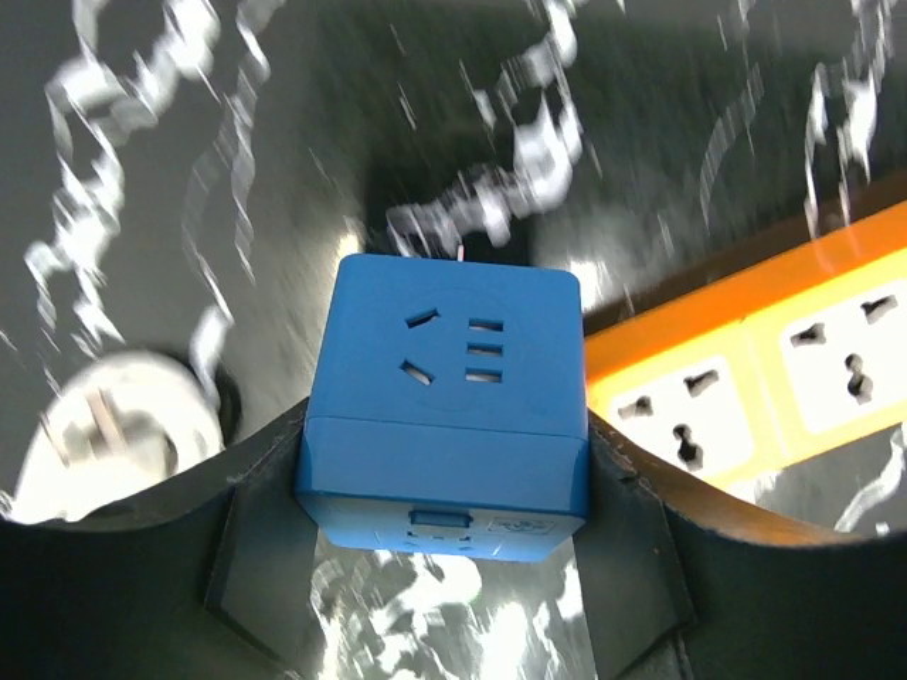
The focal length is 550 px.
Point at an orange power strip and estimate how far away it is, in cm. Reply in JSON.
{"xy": [773, 361], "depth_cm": 15.3}
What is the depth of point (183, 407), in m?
0.184
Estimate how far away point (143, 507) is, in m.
0.074
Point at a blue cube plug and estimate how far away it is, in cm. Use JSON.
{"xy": [442, 411], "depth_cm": 11.3}
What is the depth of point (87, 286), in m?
0.175
